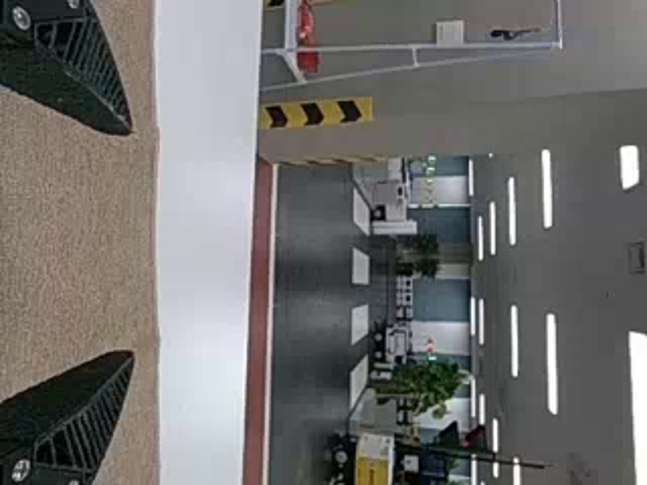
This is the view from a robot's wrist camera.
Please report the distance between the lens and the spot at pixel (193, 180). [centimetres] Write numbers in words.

Forty-six centimetres

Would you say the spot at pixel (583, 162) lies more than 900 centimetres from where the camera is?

No

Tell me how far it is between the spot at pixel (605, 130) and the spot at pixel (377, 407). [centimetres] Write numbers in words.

Six hundred ninety centimetres

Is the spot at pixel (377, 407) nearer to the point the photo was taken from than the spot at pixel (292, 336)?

No

